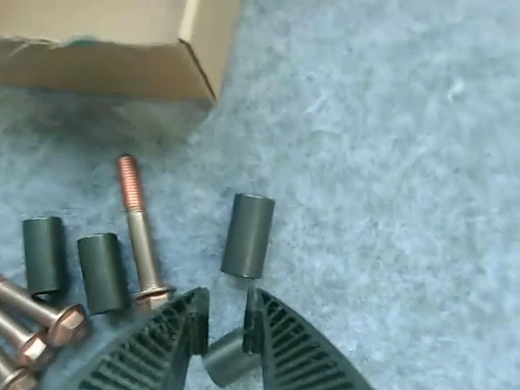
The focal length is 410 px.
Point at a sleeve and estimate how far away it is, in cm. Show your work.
Location: (230, 358)
Endpoints: (218, 340), (241, 376)
Span in the image = √((241 - 218)² + (376 - 340)²) = 43 px
True span ≈ 1.6 cm
Depth = focal length · true span / span in the image = 410 · 1.6 / 43 = 15.3 cm
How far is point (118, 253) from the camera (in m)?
0.18
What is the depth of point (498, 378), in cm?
16.1
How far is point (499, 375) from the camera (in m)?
0.16
